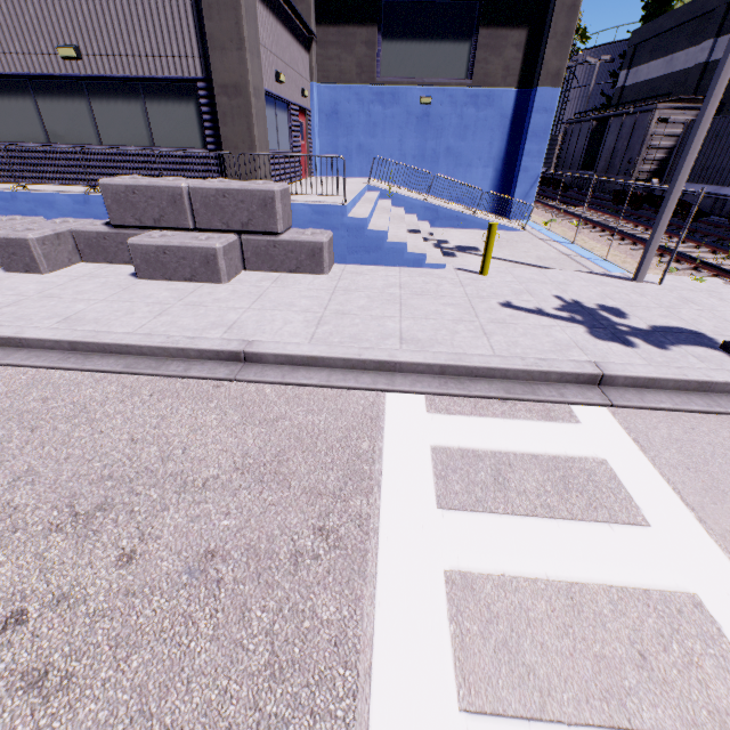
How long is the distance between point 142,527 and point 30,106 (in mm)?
12727

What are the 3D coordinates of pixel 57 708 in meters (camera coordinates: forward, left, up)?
(2.08, 1.75, -1.96)

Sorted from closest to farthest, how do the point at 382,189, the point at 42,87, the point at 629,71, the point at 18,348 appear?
the point at 18,348 → the point at 42,87 → the point at 382,189 → the point at 629,71

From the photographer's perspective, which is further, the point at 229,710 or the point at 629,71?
the point at 629,71

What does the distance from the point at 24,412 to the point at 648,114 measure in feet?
85.9

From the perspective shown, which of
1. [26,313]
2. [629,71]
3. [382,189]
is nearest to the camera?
[26,313]

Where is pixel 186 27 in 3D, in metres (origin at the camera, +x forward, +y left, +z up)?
(8.55, 4.18, 7.90)

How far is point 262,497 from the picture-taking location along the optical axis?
337 cm

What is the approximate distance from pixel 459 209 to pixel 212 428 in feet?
47.4

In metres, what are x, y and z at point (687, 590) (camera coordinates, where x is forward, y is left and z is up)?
(2.75, -2.43, -1.70)

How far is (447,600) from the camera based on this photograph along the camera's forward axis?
2.64m

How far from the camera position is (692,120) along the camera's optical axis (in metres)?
15.8

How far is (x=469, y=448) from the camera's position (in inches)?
158

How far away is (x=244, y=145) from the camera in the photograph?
949 centimetres

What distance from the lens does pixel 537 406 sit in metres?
4.72

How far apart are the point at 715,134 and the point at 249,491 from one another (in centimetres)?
2154

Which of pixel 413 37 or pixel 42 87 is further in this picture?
pixel 413 37

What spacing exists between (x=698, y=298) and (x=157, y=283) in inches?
453

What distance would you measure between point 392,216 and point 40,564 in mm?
12229

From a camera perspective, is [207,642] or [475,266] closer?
[207,642]

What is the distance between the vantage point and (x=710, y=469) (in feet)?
12.6

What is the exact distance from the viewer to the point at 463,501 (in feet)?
11.2

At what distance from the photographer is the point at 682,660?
7.75 ft
